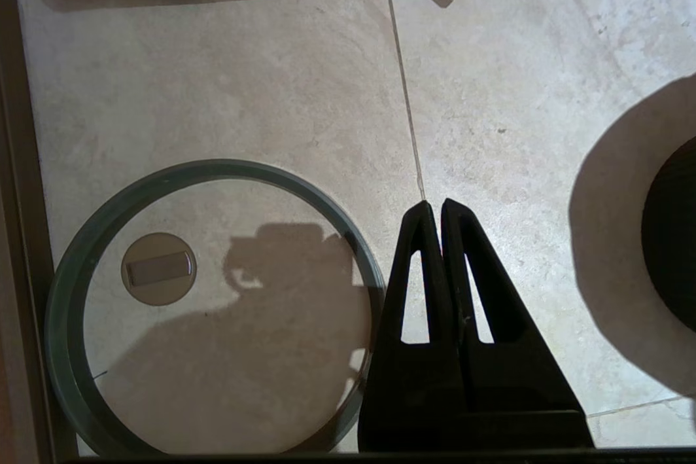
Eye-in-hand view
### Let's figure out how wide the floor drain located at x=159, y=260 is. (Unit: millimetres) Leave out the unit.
57

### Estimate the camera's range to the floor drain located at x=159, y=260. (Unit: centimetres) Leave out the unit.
34

